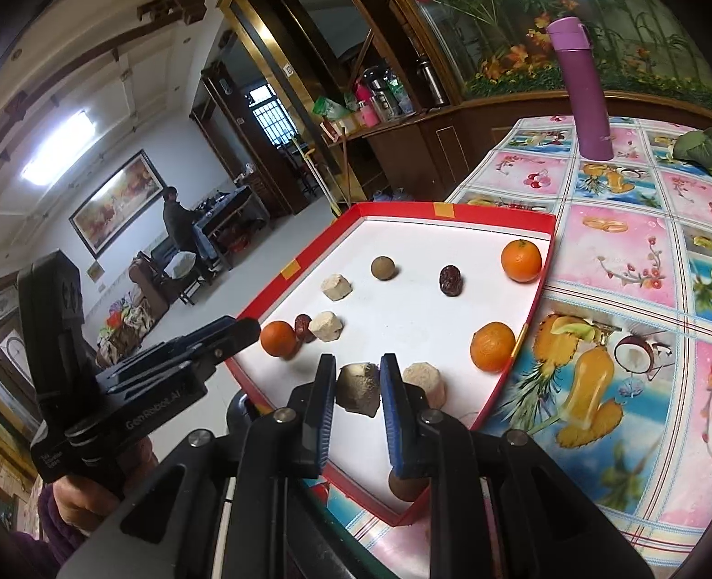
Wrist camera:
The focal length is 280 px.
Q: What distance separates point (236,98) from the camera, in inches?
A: Its depth is about 108.0 inches.
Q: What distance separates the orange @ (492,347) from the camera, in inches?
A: Its depth is about 5.7 inches.
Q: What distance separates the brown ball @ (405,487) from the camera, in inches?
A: Its depth is about 4.6 inches.
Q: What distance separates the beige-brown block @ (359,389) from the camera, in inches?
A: Its depth is about 4.4 inches.
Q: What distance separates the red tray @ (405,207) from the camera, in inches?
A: Its depth is about 12.7 inches.
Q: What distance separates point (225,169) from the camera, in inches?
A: Its depth is about 168.5 inches.
